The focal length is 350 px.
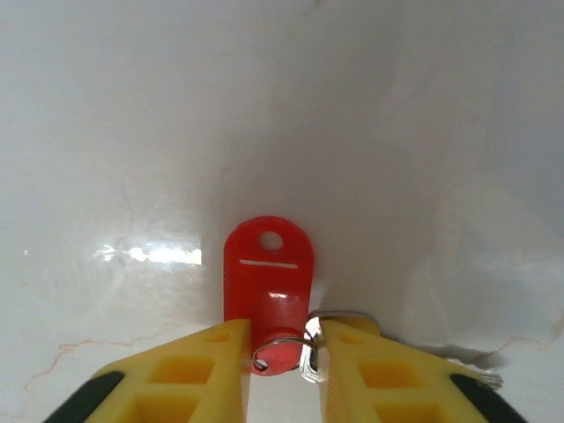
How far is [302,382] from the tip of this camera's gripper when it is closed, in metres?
0.021

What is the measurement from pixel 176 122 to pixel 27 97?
0.110 ft

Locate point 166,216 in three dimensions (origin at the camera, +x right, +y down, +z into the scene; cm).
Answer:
(-2.8, 0.1, 8.4)

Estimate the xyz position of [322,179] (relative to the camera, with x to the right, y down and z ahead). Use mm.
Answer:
(9, -7, 76)

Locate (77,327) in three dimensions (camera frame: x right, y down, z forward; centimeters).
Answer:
(-6.1, 3.5, 10.3)

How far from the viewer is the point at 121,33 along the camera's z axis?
0.222ft

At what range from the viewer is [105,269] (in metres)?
0.093

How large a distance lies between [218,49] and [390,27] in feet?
0.107

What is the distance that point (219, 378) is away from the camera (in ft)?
0.204

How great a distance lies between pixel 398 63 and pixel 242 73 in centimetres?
3.0

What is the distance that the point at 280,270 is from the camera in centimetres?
8.4

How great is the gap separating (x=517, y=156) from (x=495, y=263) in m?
0.026

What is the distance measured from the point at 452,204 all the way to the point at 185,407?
6.7cm

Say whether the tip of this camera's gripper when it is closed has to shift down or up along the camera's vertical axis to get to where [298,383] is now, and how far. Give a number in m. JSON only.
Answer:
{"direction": "down", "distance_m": 0.018}

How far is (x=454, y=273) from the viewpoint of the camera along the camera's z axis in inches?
3.28

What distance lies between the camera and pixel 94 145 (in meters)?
0.078

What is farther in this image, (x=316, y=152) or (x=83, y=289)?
(x=83, y=289)

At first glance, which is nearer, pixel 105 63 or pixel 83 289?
pixel 105 63

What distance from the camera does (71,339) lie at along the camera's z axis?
106mm

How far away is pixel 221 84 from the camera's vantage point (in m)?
0.070

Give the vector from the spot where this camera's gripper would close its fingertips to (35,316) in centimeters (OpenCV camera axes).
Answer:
(-7.5, -0.2, 0.9)

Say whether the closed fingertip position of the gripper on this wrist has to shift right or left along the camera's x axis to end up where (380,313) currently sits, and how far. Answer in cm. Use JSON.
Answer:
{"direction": "right", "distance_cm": 2.5}

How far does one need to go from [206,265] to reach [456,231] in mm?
61

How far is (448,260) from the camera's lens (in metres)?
0.082

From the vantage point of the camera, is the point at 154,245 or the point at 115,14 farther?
the point at 154,245
